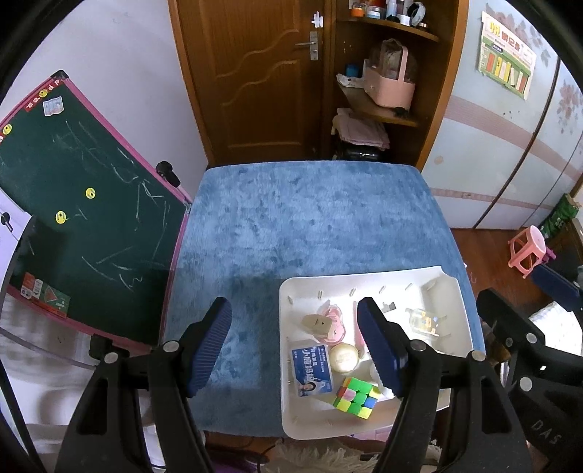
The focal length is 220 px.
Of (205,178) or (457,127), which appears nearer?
(205,178)

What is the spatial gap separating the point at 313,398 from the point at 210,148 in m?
1.632

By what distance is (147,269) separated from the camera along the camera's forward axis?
0.503m

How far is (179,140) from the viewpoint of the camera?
1.096 meters

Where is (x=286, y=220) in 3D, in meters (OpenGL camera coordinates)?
(-0.012, 0.051, -0.498)

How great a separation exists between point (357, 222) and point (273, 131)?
1.167 m

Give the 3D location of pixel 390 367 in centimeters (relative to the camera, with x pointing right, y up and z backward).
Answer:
(3.6, -4.7, -6.9)

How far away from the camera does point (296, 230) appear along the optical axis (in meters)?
0.483

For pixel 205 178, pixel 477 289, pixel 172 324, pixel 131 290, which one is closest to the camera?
pixel 172 324

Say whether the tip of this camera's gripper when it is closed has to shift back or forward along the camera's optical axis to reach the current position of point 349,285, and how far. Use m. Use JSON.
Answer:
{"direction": "forward", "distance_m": 0.229}

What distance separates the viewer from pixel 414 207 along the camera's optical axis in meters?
0.513

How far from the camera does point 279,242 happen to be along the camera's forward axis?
468 millimetres

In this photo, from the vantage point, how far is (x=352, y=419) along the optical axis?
10.46 inches

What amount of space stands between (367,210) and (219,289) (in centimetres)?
37.4

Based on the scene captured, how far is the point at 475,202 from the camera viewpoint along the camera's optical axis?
1.032 m

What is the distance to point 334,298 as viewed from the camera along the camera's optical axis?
395 millimetres

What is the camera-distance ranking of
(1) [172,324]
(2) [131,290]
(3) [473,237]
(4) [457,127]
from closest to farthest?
(1) [172,324] < (2) [131,290] < (4) [457,127] < (3) [473,237]

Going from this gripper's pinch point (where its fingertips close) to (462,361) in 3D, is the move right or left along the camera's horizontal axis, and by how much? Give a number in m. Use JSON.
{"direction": "right", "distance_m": 0.065}

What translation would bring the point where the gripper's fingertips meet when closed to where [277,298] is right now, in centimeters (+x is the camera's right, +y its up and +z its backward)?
(-2.8, -6.6, -27.1)

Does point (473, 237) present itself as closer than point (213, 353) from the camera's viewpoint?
No

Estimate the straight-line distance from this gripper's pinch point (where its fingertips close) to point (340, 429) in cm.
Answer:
25.4

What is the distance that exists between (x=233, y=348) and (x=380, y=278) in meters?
0.278

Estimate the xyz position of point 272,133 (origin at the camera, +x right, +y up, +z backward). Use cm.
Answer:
(-14.0, 74.6, -139.2)

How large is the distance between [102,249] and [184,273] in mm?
224

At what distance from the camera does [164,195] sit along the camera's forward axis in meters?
0.602

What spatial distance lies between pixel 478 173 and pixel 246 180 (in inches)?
46.09

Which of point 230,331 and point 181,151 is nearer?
point 230,331
